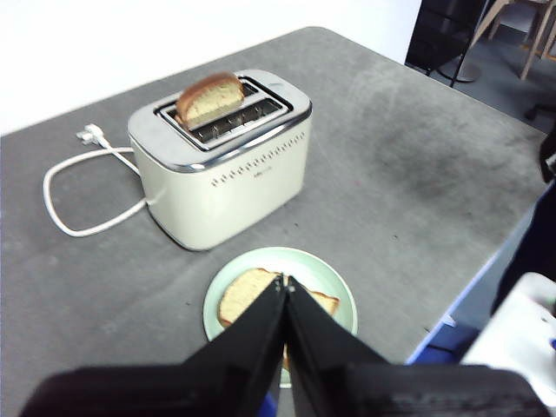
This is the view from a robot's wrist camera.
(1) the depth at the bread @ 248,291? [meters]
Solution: About 0.538 meters.
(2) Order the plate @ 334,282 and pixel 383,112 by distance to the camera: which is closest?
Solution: The plate @ 334,282.
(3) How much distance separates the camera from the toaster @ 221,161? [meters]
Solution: About 0.481 meters.
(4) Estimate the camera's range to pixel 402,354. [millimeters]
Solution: About 513 millimeters.
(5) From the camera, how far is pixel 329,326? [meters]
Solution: About 0.095 meters.
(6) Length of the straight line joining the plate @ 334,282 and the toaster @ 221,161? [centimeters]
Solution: About 23.8 centimeters.
